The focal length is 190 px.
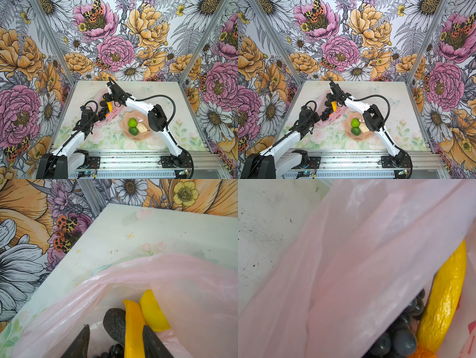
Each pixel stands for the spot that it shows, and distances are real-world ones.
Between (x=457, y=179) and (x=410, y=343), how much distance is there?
0.108 metres

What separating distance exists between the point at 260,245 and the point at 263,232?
1.3cm

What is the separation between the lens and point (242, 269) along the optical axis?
153 mm

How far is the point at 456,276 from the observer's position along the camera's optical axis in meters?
0.198

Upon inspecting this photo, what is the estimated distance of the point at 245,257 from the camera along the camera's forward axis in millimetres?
156

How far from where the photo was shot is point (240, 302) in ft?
0.481

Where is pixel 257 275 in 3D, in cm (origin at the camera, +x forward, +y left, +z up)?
(15.8, 8.9, -0.5)

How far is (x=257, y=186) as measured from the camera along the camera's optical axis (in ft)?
0.576

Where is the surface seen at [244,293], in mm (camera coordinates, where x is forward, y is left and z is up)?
(150, 95, -20)

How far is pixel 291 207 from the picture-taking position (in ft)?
0.621

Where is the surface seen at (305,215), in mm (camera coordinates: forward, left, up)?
(196, 58, 55)

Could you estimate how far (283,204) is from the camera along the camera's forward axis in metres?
0.185

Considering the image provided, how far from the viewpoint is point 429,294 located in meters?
0.208

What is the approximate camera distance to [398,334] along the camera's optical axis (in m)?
0.148
